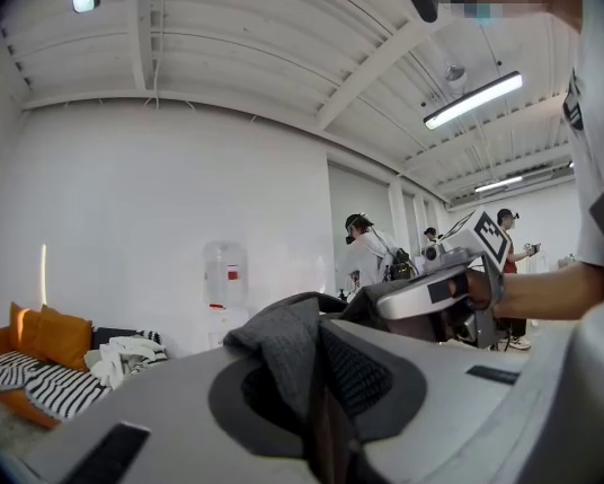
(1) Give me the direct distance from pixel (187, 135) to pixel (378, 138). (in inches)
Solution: 91.3 inches
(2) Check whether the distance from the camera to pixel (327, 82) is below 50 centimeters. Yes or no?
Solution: no
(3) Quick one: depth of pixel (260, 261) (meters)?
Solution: 1.412 meters
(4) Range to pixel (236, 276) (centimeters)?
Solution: 107.5 centimeters
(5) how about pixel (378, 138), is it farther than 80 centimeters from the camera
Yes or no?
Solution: yes
